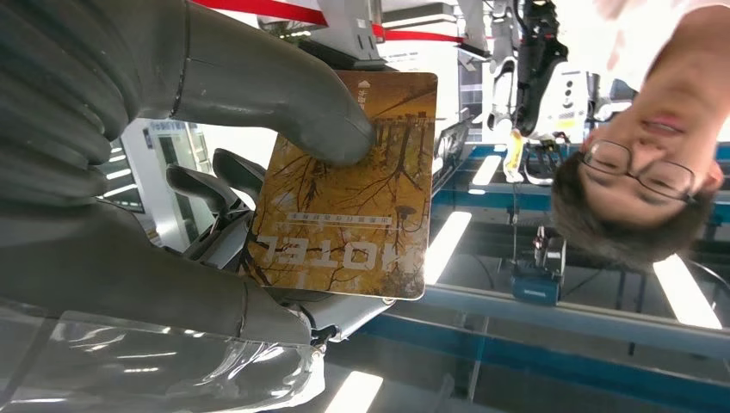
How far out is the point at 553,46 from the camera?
6.236 feet

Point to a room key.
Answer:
(343,190)
